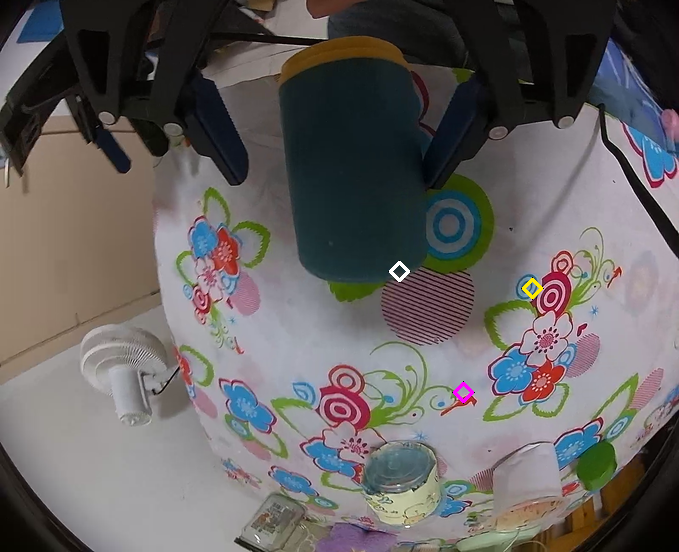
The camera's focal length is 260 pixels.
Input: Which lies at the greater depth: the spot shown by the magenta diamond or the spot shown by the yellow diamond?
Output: spot shown by the magenta diamond
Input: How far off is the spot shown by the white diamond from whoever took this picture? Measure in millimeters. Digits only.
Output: 107
